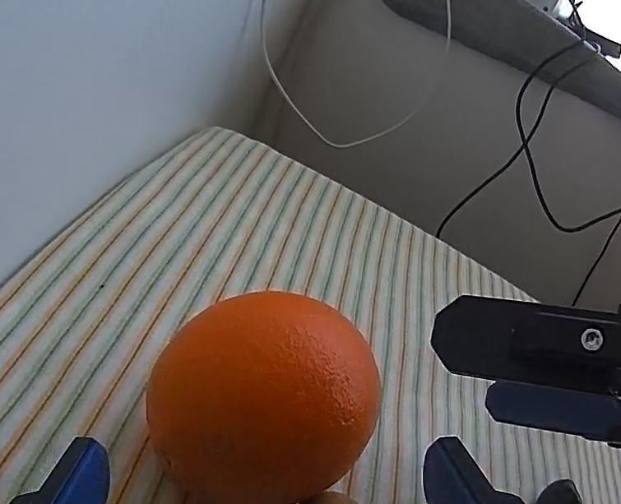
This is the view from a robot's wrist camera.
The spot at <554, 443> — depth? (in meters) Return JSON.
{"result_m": 0.238}

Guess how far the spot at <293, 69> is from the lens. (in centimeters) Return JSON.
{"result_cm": 50.1}

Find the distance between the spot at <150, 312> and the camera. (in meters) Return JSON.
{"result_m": 0.192}

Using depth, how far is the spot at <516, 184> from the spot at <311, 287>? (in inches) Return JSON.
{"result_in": 13.8}

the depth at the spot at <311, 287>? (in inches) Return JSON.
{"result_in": 9.7}

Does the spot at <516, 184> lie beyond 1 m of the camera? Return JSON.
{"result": false}

